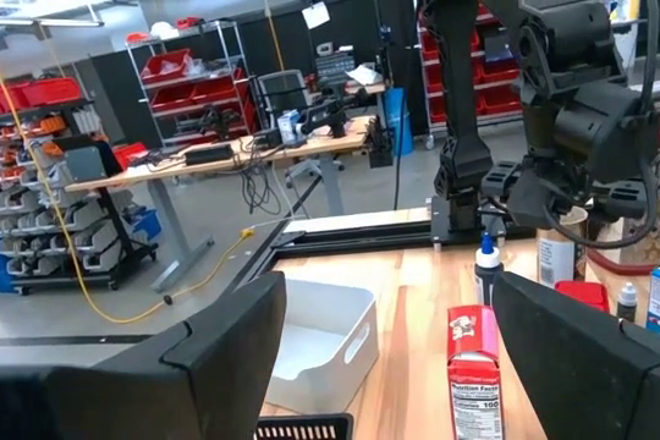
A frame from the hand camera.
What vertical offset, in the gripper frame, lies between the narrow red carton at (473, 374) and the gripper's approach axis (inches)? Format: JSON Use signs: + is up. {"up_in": -5.8}
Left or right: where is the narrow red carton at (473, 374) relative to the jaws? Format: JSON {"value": "right"}
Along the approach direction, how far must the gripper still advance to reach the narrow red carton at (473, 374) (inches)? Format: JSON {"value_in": 5.4}
